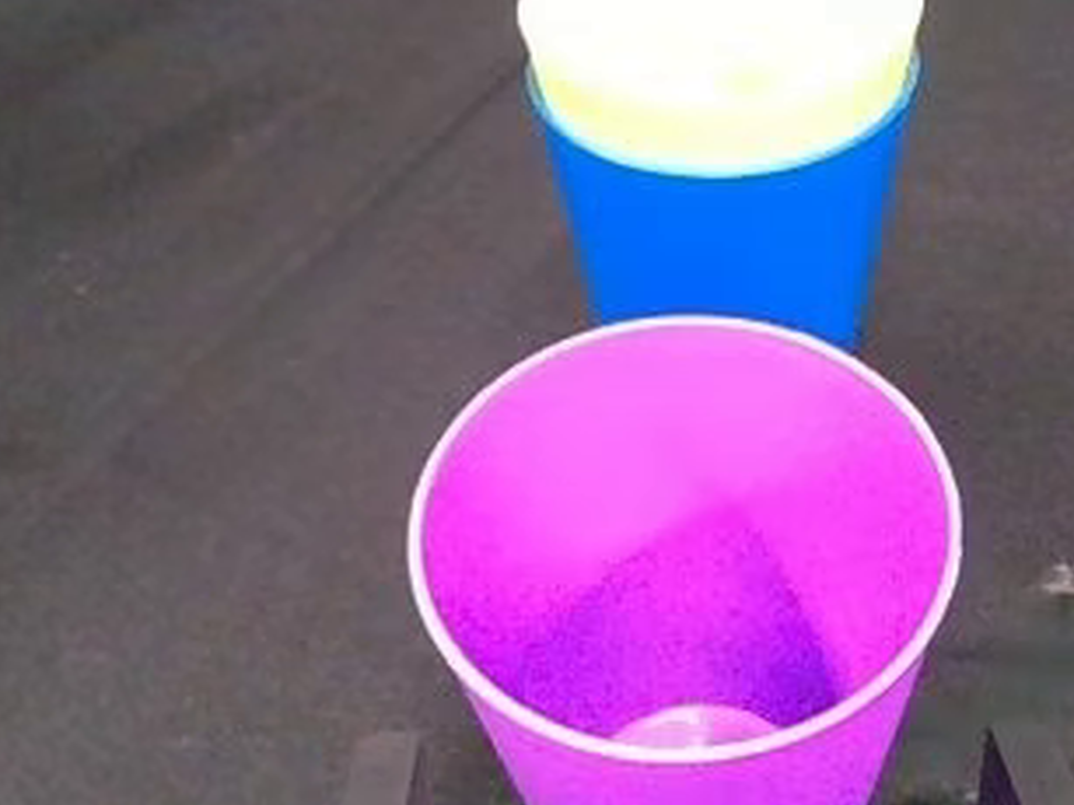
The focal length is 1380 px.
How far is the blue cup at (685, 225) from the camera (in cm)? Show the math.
Actual size ≈ 5.2 cm
Edges: (571, 229), (883, 220)
Size in the image = √((883 - 571)² + (229 - 220)²) = 312 px
Distance = focal length · actual size / size in the image = 1380 · 5.2 / 312 = 23.0 cm
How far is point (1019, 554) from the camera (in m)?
0.250
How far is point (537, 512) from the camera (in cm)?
18.8
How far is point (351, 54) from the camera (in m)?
0.386
